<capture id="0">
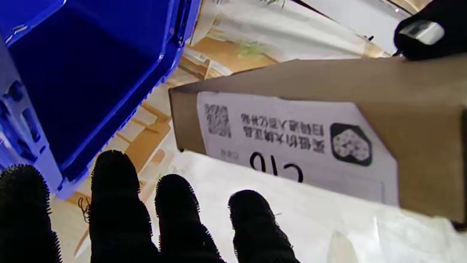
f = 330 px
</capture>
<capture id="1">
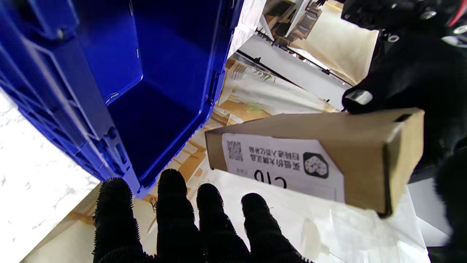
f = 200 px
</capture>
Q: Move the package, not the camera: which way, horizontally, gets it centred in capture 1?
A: left
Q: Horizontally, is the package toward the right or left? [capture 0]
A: right
